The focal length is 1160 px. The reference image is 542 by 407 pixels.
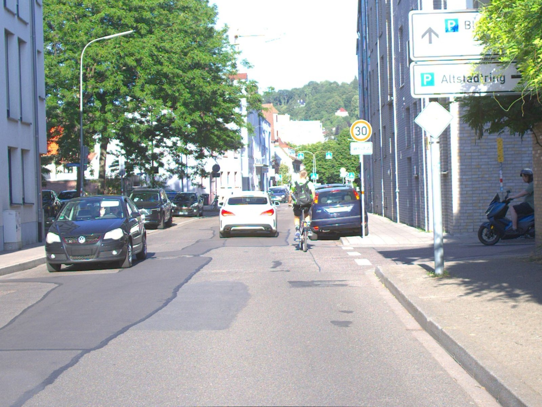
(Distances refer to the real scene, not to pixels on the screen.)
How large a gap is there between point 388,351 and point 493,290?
13.4 ft

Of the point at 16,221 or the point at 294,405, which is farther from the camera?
the point at 16,221

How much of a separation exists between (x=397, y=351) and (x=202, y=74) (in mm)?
47677

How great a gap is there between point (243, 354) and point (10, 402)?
3013 mm

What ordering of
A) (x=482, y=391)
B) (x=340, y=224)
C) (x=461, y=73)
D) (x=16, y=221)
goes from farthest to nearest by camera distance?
1. (x=340, y=224)
2. (x=16, y=221)
3. (x=461, y=73)
4. (x=482, y=391)

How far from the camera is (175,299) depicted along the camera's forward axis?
16.4 m

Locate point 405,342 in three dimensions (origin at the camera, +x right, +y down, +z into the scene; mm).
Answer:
(1362, 1399, 11763)

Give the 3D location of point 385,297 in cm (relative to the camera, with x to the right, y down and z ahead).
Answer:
(160, 131, 1624)

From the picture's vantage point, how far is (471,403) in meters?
8.60

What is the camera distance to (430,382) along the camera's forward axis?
31.1 feet

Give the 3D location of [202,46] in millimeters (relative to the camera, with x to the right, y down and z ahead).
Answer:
(-3462, -7791, 58181)

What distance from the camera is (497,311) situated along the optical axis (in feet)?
42.1

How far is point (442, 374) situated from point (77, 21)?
48.7m

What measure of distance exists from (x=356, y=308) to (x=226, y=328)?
7.43 feet

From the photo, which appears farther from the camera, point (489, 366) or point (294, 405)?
point (489, 366)

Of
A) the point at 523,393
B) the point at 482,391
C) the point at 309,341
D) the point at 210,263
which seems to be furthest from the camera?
the point at 210,263

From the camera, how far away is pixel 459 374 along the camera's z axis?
9862mm

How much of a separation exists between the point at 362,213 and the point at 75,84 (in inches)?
1024

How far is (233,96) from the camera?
2492 inches

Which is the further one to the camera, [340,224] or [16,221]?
[340,224]

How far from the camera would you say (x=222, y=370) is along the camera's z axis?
10.2 meters

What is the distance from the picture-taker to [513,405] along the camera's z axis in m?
8.21

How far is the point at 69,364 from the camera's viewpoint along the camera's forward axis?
35.2ft
